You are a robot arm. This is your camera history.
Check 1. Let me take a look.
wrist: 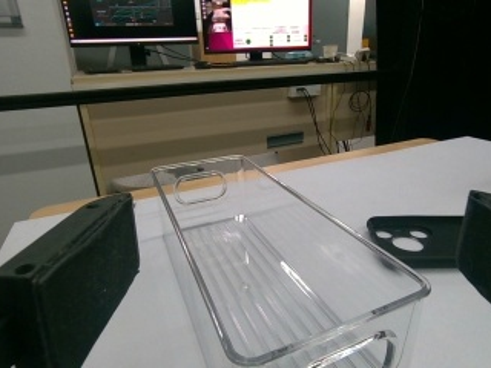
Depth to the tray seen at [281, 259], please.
I'd estimate 30.0 centimeters.

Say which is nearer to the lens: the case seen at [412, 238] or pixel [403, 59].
That's the case seen at [412, 238].

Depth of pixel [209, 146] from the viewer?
Depth: 157.4 centimeters.

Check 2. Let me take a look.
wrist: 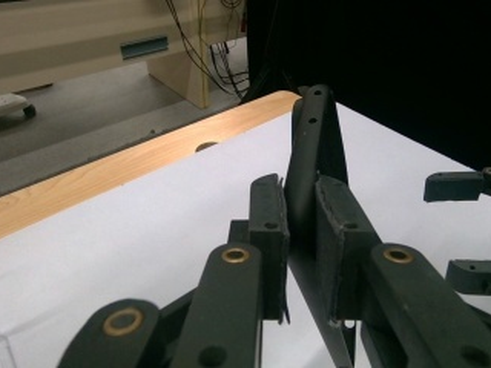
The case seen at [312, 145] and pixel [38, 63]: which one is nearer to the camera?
The case seen at [312, 145].

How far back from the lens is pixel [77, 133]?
Depth: 160.4 centimeters.

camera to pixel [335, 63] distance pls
Somewhere near 133.9 centimeters.

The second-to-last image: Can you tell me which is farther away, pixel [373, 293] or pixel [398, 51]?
Pixel [398, 51], by depth.

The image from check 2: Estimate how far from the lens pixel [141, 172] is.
It's roughly 47.9 centimeters from the lens.

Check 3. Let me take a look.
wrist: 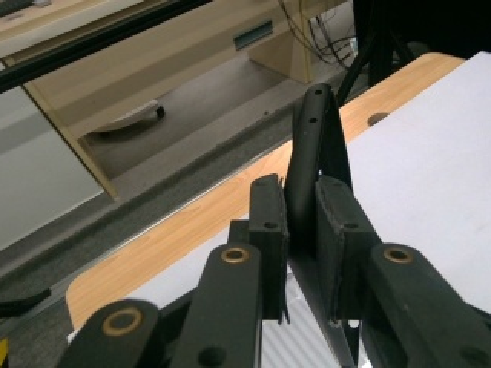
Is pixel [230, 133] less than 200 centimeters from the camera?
Yes

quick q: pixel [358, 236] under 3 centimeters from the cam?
No

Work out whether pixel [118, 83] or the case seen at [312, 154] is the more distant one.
Farther: pixel [118, 83]

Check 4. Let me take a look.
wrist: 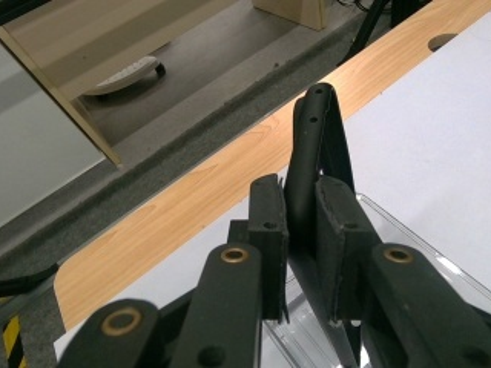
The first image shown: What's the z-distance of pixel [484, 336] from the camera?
Looks like 20.7 centimeters.

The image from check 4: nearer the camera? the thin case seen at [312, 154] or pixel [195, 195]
It looks like the thin case seen at [312, 154] is nearer.

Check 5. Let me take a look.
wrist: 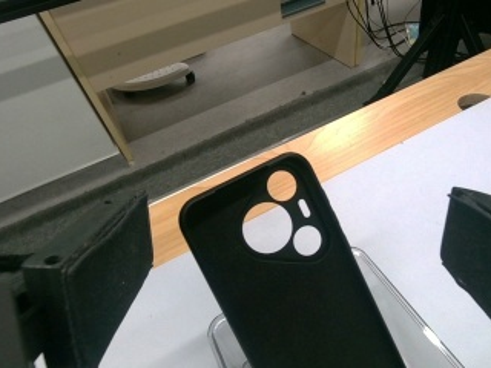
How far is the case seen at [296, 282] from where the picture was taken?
I'd say 18.7 centimeters.

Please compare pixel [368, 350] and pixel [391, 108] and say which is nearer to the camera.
Going with pixel [368, 350].

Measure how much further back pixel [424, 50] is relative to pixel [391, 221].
Pixel [424, 50] is 105.3 centimeters farther back.

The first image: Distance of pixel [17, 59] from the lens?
Close to 116.1 centimeters.

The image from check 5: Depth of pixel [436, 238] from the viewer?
I'd estimate 27.0 centimeters.

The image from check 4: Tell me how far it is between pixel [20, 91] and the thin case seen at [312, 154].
The distance is about 122.4 centimeters.

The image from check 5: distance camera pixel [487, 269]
It's 7.6 centimeters away.

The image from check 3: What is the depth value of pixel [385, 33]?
Roughly 143.2 centimeters.

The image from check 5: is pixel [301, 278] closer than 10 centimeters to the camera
No

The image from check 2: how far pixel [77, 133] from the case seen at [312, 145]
Around 171.2 centimeters, point to point.

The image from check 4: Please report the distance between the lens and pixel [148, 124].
Around 154.5 centimeters.

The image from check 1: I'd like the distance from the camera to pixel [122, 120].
Its depth is about 138.9 centimeters.

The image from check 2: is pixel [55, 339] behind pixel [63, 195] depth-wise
No

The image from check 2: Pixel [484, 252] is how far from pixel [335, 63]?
I get 114.3 centimeters.

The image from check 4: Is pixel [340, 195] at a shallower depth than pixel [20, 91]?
Yes

